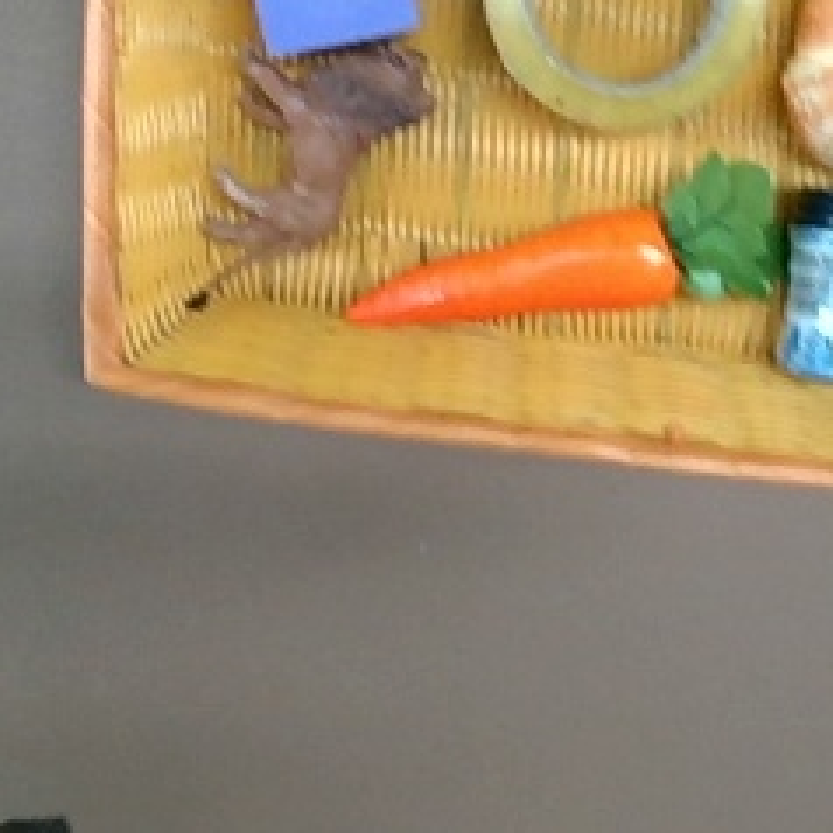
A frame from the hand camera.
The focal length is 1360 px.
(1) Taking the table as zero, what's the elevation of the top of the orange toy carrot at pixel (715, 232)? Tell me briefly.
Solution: It reaches 37 millimetres.
